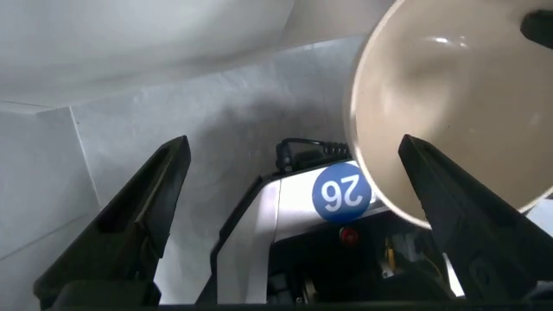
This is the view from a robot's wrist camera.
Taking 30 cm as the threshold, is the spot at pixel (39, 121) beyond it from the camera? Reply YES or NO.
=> YES
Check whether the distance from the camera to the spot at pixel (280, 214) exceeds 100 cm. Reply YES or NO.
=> NO
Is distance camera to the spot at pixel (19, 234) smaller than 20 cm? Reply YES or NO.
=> NO
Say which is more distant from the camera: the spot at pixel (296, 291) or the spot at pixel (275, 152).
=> spot at pixel (275, 152)
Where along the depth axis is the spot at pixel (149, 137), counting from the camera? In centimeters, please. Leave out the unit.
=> 60.6
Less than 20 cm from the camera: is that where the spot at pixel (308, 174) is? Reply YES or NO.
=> NO
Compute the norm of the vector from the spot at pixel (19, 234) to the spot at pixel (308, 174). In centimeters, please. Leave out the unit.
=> 44.9
